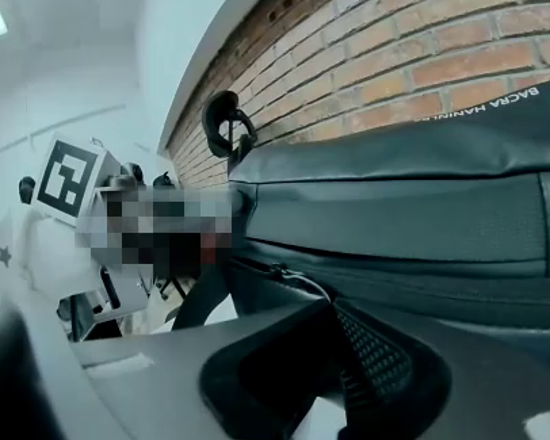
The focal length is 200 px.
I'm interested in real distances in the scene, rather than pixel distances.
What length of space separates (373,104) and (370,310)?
43.6 cm

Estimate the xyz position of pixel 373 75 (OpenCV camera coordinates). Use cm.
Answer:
(18.9, -30.7, 33.2)

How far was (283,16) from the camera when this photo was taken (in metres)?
0.436

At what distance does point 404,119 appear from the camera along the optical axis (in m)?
0.322

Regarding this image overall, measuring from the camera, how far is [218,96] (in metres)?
0.495

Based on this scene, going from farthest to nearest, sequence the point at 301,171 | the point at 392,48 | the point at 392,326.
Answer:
1. the point at 392,48
2. the point at 301,171
3. the point at 392,326

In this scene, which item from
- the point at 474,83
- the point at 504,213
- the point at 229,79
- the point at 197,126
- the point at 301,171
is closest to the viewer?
the point at 504,213

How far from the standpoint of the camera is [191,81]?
90.3 cm

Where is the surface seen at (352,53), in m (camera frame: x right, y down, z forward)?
(0.149, -0.369, 0.343)

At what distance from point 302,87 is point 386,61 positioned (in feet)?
0.828

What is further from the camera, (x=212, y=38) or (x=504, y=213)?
(x=212, y=38)

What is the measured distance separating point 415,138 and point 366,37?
1.370ft

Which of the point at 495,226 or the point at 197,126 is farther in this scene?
the point at 197,126

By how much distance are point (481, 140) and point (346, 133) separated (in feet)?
1.454

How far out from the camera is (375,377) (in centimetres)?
7.0

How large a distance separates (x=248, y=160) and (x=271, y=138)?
0.533 metres

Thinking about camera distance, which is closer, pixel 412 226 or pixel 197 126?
pixel 412 226

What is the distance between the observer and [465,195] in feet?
0.189

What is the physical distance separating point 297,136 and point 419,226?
0.579 metres

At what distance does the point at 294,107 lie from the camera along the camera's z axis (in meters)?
0.553

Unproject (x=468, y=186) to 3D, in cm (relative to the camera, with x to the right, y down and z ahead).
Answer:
(7.6, -1.3, 5.7)

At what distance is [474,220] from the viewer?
5.4 centimetres

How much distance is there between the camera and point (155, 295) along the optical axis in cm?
171.0
